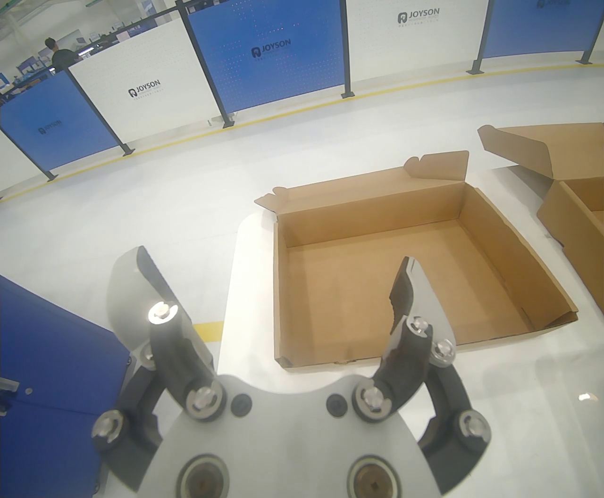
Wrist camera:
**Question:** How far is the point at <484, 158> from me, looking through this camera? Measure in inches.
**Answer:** 60.6 in

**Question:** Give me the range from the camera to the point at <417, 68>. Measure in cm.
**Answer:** 255.8 cm

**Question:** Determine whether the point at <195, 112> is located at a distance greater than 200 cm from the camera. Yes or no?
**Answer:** yes

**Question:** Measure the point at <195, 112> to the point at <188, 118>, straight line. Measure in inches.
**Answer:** 4.8 in

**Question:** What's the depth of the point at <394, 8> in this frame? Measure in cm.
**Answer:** 208.7 cm

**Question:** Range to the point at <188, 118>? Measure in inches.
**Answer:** 116.9 in

